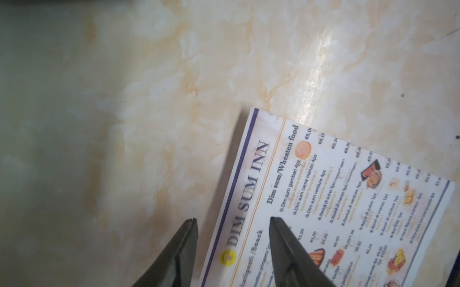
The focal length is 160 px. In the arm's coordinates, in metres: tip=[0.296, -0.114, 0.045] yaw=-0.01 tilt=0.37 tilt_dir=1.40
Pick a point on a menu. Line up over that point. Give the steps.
Menu: at (336, 199)
Where the gripper would land: (229, 202)
Gap right in the picture ≈ 0.090 m
Gap up in the picture ≈ -0.003 m
Picture right, in the arm's axes = (cos(yaw), sin(yaw)) = (cos(-0.01), sin(-0.01)) = (1.000, -0.010)
Picture up, in the arm's axes = (-sin(yaw), cos(yaw)) = (0.010, 1.000)
Move = gap right · picture right + gap up · picture up = 0.090 · (1.000, -0.010) + (-0.003) · (0.010, 1.000) = (0.090, -0.004) m
New position = tip + move = (0.296, -0.114) + (0.090, -0.004) = (0.386, -0.118) m
Length of the move = √(0.090² + (-0.004)²) = 0.090 m
Lined up before the move (within 0.02 m)? 0.090 ≥ 0.02, so no
